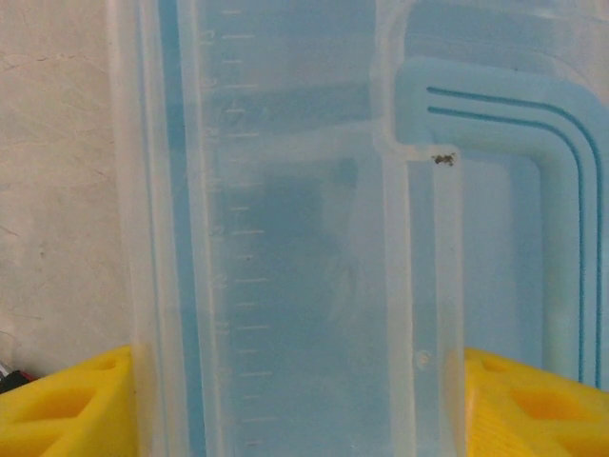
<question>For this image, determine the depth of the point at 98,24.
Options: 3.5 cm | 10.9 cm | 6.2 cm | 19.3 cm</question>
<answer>19.3 cm</answer>
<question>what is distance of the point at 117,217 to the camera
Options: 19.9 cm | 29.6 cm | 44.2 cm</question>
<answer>19.9 cm</answer>
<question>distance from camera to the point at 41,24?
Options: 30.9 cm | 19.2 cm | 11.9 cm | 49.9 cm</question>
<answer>19.2 cm</answer>
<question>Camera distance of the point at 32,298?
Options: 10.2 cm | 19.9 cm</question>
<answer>19.9 cm</answer>
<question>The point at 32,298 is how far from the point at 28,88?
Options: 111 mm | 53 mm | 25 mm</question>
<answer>111 mm</answer>
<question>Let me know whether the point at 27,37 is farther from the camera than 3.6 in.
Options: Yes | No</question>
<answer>Yes</answer>
